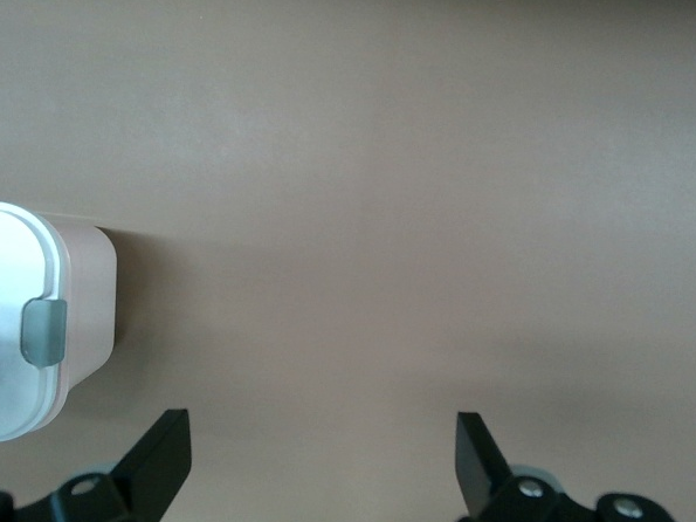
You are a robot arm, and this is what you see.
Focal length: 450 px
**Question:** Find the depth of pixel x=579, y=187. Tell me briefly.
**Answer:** Somewhere near 0.549 m.

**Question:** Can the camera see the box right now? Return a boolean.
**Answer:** True

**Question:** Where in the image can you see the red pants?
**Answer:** The camera can't see the red pants from here.

